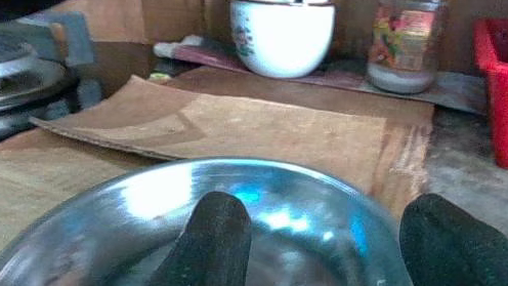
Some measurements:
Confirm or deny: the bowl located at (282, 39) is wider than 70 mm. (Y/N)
Y
